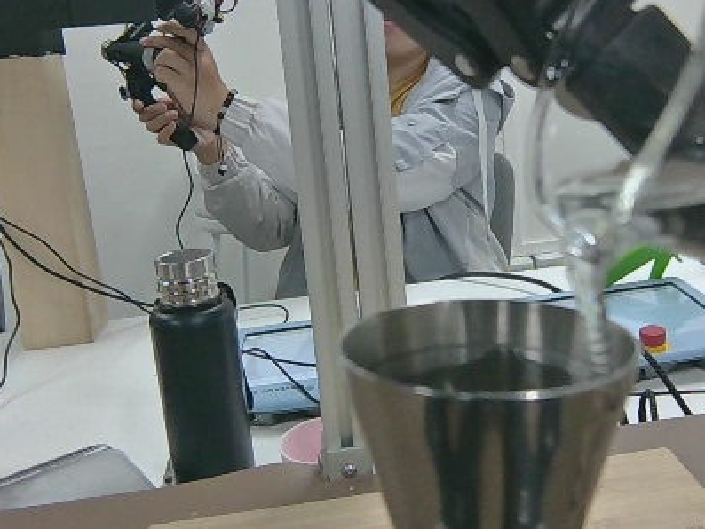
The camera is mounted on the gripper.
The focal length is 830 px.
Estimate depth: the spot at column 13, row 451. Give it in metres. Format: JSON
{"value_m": 0.90}
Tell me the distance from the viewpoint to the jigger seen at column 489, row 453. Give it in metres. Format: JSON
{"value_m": 0.13}
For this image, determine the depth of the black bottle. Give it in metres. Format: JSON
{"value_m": 0.70}
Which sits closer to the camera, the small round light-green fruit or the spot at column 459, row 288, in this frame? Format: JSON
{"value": null}
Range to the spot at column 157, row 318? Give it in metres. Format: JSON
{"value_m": 0.71}
